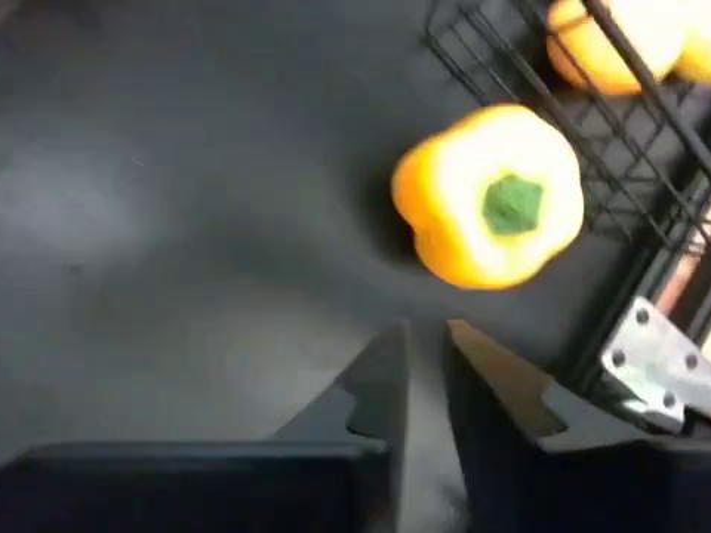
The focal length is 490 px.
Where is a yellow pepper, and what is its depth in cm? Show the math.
Position in the image: (489, 196)
Opposite edges: (415, 243), (574, 154)
Span in pixels = √((574 − 415)² + (243 − 154)²) = 182 px
Real span ≈ 8.3 cm
Depth = focal length × real span / span in pixels = 490 × 8.3 / 182 = 22.3 cm
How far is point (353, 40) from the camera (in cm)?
24.6
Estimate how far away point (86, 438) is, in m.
0.22
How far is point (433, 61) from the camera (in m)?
0.26
